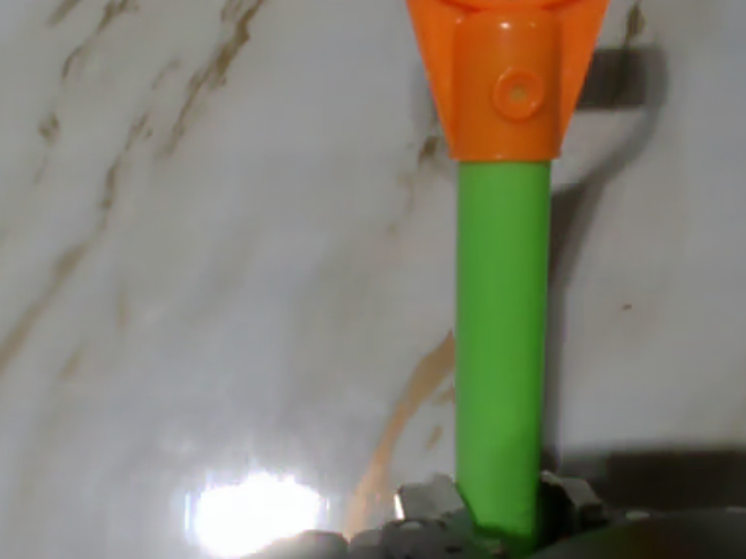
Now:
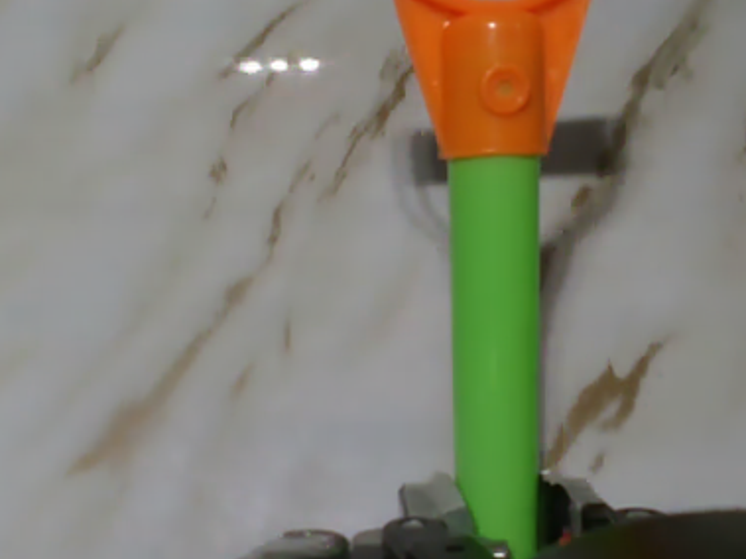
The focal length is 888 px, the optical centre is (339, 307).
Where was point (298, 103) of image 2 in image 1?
[134, 49]
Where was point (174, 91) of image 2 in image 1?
[2, 42]
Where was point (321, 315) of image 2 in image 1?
[158, 284]
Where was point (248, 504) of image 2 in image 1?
[80, 487]
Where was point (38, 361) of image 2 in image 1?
out of view
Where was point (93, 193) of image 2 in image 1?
out of view
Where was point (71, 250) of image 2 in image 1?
out of view
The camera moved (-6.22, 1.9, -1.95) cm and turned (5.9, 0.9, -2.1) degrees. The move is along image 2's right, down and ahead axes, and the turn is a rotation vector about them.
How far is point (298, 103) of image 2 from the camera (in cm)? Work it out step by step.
Same point in image 1: (134, 49)
Lens distortion: small
With the camera's turn undone = (134, 49) rotated by (-5.9, -0.9, 2.1) degrees = (132, 137)
Shift in x = 132 - 298 = -166 px
Pixels from centre = 132 - 339 = -207 px
Depth = (focal length * move right - pixels from centre * move ahead) / shift = (888 * (-6.22) - (-207) * (-1.95)) / (-166) = (-5523.36 - 403.65) / (-166) = -5927.01 / (-166) = 35.7 cm
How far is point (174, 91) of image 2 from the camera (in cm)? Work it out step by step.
Same point in image 1: (2, 42)
Lens distortion: small
With the camera's turn undone = (2, 42) rotated by (-5.9, -0.9, 2.1) degrees = (3, 126)
Shift in x = 3 - 174 = -171 px
Pixels from centre = 3 - 339 = -336 px
Depth = (focal length * move right - pixels from centre * move ahead) / shift = (888 * (-6.22) - (-336) * (-1.95)) / (-171) = (-5523.36 - 655.2) / (-171) = -6178.56 / (-171) = 36.1 cm
